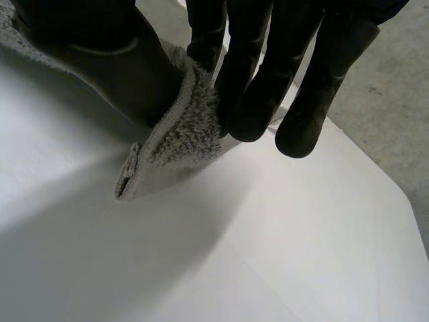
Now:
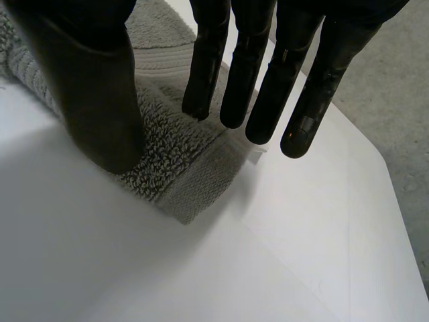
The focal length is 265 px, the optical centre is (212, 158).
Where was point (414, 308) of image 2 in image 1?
out of view
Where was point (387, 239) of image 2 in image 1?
[416, 299]
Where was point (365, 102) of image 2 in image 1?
[388, 144]
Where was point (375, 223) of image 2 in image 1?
[403, 282]
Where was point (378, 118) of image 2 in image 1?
[401, 159]
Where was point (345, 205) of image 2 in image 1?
[373, 267]
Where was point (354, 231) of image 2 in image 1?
[383, 295]
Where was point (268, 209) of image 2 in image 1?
[305, 286]
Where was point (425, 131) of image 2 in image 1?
out of view
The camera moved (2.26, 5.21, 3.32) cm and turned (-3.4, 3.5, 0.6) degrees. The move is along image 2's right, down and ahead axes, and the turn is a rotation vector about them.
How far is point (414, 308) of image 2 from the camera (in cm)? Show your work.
In image 1: out of view, so can't triangulate
Depth by eye ≈ 24.9 cm
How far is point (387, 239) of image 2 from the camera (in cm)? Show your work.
In image 1: (416, 299)
Lens distortion: small
Without the rotation = (416, 299) rotated by (3.4, -3.5, -0.6) degrees = (387, 272)
Disparity in y = 272 - 239 = 33 px
Pixels from centre = 272 - 158 = 114 px
Depth = (focal length · move down - pixels from centre · move ahead) / disparity = (265 · 5.21 - 114 · 3.32) / 33 = (1380.65 - 378.48) / 33 = 1002.17 / 33 = 30.4 cm
